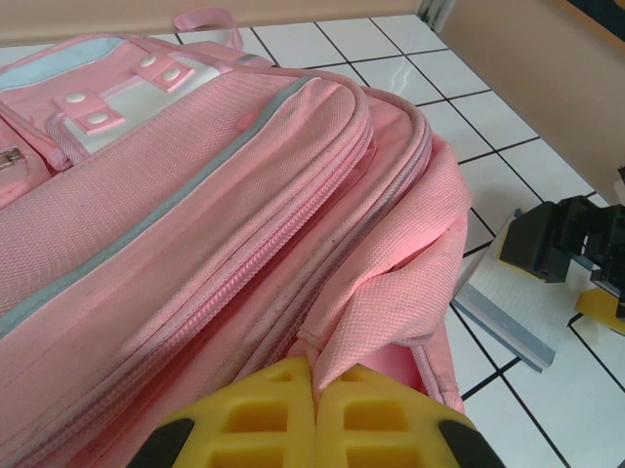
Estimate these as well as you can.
Depth estimate for the bag seen at (x=195, y=214), please.
A: 2.3 centimetres B: 15.3 centimetres C: 4.3 centimetres D: 8.1 centimetres
B: 15.3 centimetres
Guess how far pixel (x=309, y=366) is from the lens.
A: 5.7 centimetres B: 8.5 centimetres
B: 8.5 centimetres
what depth is pixel (x=455, y=214) at
A: 11.7 centimetres B: 6.0 centimetres
A: 11.7 centimetres
Which is the far one, pixel (x=374, y=135) or pixel (x=525, y=372)?
A: pixel (x=374, y=135) B: pixel (x=525, y=372)
B: pixel (x=525, y=372)
Find the distance between pixel (x=309, y=366) and pixel (x=403, y=169).
A: 7.1 centimetres B: 20.3 centimetres C: 34.6 centimetres D: 12.0 centimetres
A: 7.1 centimetres
